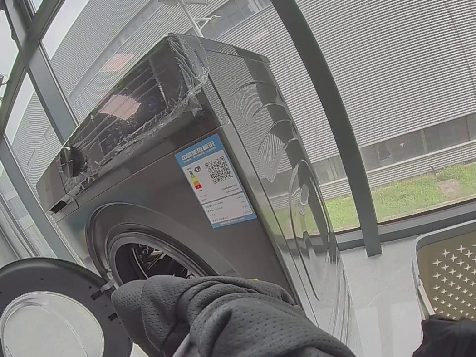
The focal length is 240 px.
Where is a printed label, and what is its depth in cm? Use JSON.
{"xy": [206, 165], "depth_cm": 27.3}
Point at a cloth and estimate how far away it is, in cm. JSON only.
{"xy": [248, 330], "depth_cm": 7.2}
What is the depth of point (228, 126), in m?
0.261
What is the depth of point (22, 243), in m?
3.096
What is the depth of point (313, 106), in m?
0.804
